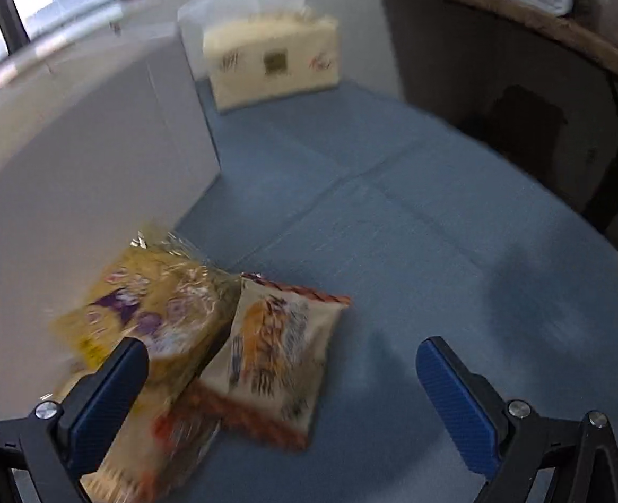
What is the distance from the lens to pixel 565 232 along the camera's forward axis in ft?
0.63

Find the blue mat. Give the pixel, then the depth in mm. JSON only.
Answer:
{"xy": [397, 249], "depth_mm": 193}

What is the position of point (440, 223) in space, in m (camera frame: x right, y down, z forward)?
(0.087, -0.018, 0.203)

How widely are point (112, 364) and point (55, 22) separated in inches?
37.71

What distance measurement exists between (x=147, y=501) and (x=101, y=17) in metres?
0.53

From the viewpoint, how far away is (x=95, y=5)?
0.54 m

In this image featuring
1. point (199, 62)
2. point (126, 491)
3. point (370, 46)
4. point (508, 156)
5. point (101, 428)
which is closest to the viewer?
point (101, 428)

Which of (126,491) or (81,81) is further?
(81,81)

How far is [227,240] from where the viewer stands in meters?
0.20

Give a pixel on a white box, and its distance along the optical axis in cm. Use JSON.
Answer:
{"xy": [42, 217], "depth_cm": 11.4}

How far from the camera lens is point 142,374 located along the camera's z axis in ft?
0.32

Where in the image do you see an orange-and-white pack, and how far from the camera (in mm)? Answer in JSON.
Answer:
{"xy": [147, 456], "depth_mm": 112}

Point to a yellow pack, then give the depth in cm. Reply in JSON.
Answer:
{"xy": [147, 302], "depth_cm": 14.9}

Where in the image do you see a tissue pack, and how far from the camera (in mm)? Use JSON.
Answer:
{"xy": [271, 60], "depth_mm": 275}

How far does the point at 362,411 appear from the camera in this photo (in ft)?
0.46

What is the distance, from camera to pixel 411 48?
1.984 feet

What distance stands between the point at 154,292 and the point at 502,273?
0.20m

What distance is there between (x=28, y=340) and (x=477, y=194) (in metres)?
0.30

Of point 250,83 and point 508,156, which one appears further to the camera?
point 508,156

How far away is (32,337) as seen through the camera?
0.388 ft

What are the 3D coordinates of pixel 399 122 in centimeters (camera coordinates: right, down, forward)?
(8.5, -11.7, 27.6)

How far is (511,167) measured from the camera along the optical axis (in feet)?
0.77
